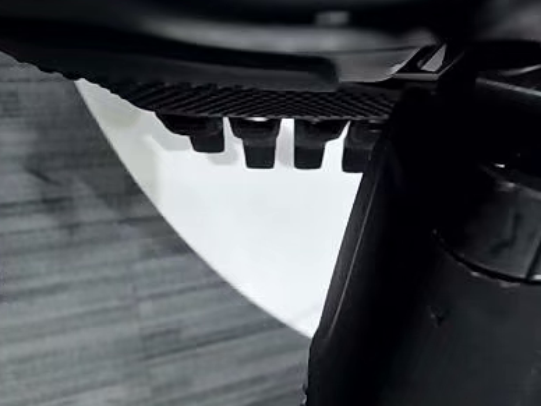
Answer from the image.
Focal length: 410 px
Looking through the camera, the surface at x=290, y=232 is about 255 millimetres away.
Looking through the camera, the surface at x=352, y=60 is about 54 millimetres away.
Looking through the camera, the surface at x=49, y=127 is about 571 millimetres away.
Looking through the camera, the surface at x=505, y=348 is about 43 millimetres away.
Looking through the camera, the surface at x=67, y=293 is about 623 millimetres away.
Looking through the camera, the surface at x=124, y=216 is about 617 millimetres away.
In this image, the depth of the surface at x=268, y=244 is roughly 252 millimetres.
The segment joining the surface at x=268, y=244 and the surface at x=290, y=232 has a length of 16 millimetres.
